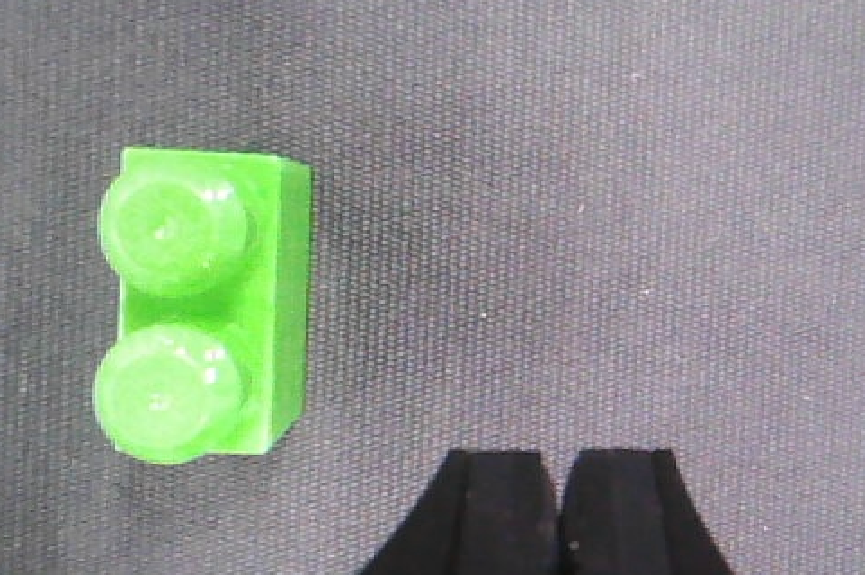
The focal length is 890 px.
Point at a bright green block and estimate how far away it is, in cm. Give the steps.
Location: (207, 232)
Endpoints: (198, 455), (207, 153)
Span in pixels = √((207 - 198)² + (455 - 153)²) = 302 px
Real span ≈ 6.1 cm
Depth = focal length × real span / span in pixels = 890 × 6.1 / 302 = 18.0 cm
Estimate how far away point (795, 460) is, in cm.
23.0
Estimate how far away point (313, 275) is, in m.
0.22
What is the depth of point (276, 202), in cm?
18.9
